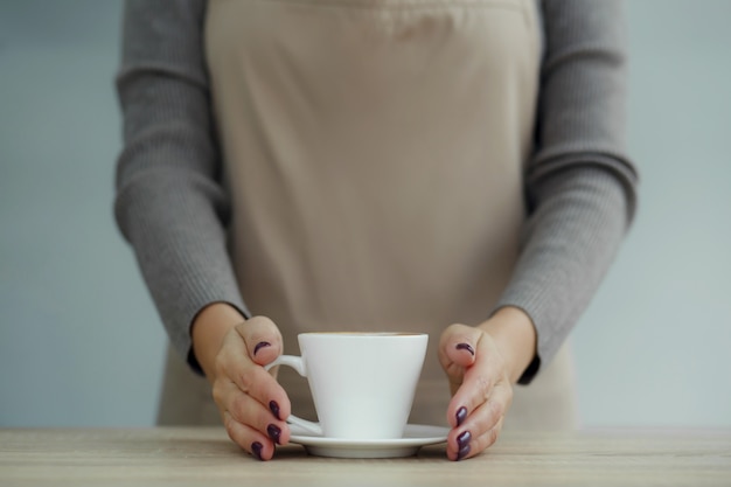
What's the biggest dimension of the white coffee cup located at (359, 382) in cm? approximately 11.4 centimetres
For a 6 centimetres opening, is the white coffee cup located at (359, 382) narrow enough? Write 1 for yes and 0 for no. 0
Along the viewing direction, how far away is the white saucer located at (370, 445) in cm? approximately 104.0 centimetres
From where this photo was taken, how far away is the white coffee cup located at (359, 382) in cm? approximately 108.7 centimetres
